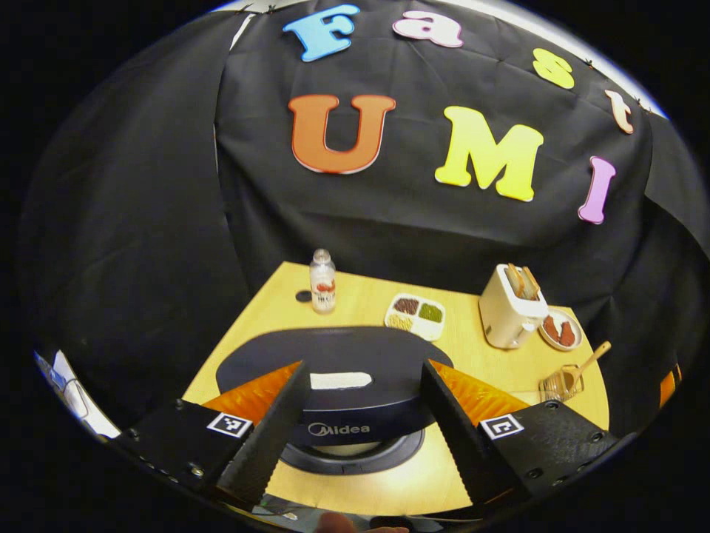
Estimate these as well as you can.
Q: Could you figure out which of point <246, 406> and point <484, 360> is farther away?
A: point <484, 360>
Q: Could you figure out which of point <187, 286> and point <567, 346> is farther away?
A: point <187, 286>
Q: Could you figure out which of point <475, 252> and point <404, 400> is farther away?
A: point <475, 252>
Q: What is the depth value of point <390, 230>?
A: 28.1 in
Q: What's the spatial distance between point <567, 346> and point <404, 400>?
A: 26.1 in
